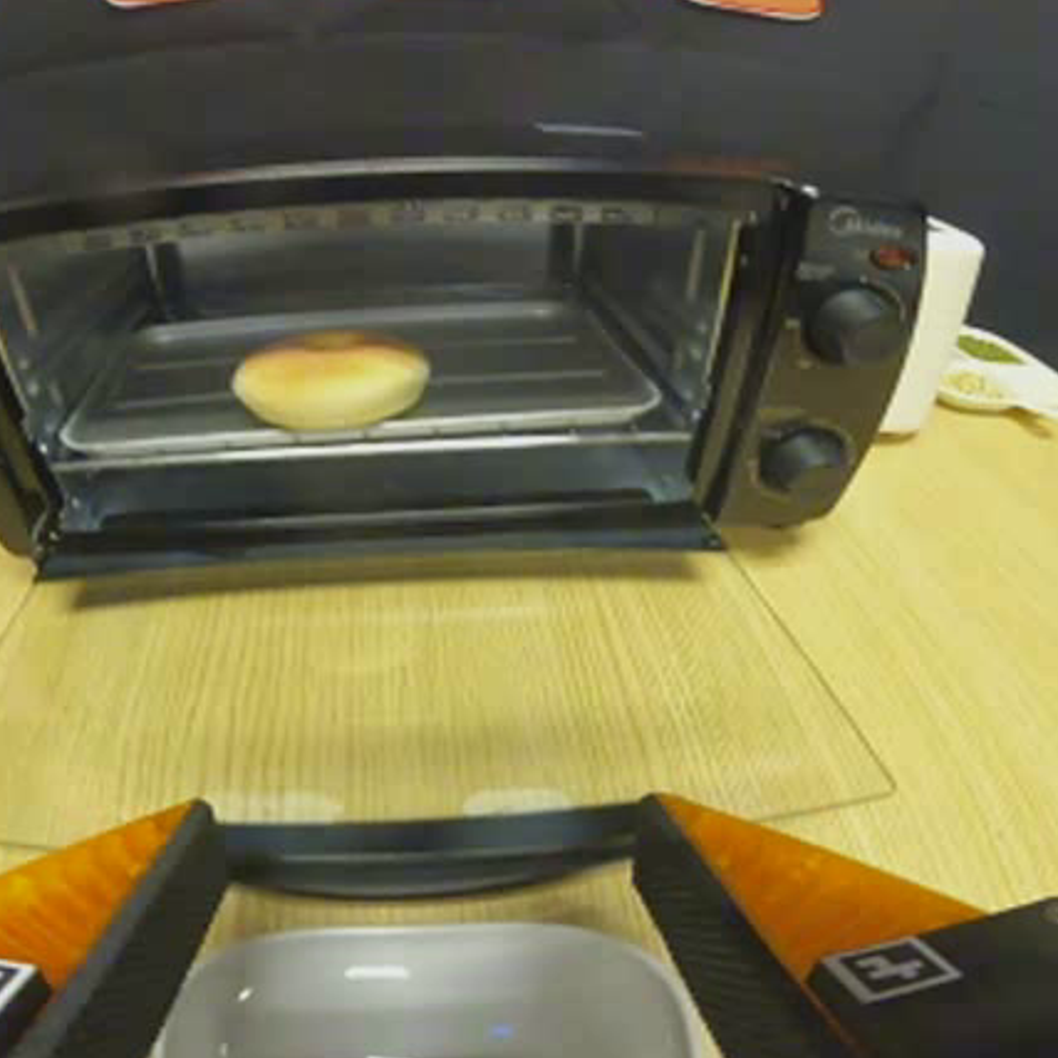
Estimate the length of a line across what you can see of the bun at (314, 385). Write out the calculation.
Physical span ≈ 7.3 cm
Opposite edges: (237, 394), (427, 373)
Span in pixels = √((427 - 237)² + (394 - 373)²) = 191 px
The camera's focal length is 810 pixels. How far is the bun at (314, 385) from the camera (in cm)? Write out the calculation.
Depth = focal length × physical span / span in pixels = 810 × 7.3 / 191 = 31.0 cm
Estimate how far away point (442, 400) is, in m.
0.330
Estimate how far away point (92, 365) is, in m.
0.355
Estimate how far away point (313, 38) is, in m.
0.623
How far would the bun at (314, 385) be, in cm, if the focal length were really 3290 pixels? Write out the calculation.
Depth = focal length × physical span / span in pixels = 3290 × 7.3 / 191 = 125.7 cm
